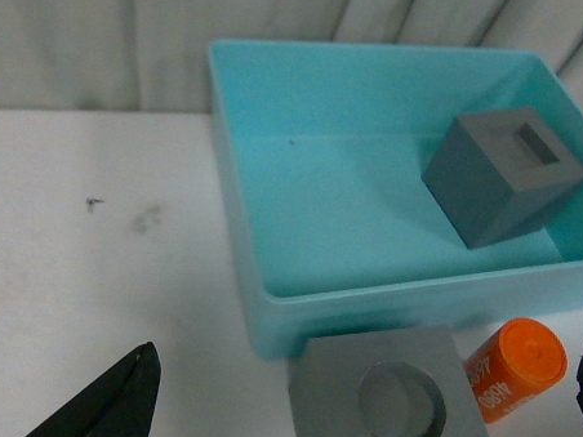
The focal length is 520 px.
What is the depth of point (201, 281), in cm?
39.4
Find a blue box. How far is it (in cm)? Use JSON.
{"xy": [330, 130], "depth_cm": 50.6}
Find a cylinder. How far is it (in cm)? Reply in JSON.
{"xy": [523, 359], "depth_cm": 31.4}
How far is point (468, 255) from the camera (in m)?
0.459
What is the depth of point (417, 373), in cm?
29.8
